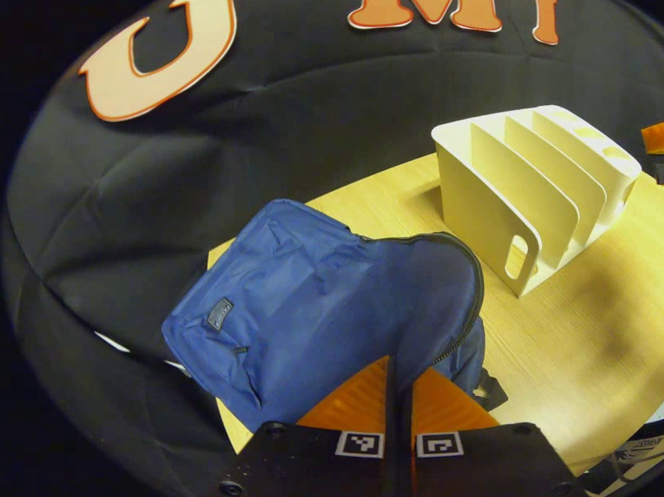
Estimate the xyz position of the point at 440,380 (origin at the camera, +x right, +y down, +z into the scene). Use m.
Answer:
(0.046, 0.070, 0.099)

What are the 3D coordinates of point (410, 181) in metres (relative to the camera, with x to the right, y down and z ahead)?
(0.173, -0.177, 0.563)

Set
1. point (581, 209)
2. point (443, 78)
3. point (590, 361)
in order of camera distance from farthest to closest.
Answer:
point (443, 78) > point (581, 209) > point (590, 361)

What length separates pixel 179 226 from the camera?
48.0cm

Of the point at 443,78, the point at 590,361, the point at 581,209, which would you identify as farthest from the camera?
the point at 443,78

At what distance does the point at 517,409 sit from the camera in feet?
0.675

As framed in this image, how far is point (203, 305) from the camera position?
375 mm

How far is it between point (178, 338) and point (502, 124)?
2.199 ft

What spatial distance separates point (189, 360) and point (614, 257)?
71.7 cm

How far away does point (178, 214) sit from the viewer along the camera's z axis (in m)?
0.459

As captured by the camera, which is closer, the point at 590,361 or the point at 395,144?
the point at 590,361

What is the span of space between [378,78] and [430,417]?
0.530 meters

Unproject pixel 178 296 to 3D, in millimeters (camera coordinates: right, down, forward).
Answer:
(-391, 130, 567)

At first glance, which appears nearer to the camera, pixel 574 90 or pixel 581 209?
pixel 581 209

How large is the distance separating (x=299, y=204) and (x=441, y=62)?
1.433ft

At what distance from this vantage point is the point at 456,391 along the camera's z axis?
8.8 centimetres

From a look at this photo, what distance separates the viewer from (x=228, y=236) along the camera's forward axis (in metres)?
0.570

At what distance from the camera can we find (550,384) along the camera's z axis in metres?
0.204

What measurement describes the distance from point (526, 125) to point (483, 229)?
0.284m

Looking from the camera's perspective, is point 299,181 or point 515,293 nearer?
point 515,293

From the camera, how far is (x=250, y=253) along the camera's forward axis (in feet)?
1.347

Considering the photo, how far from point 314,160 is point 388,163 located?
190mm

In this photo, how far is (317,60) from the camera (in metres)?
0.321
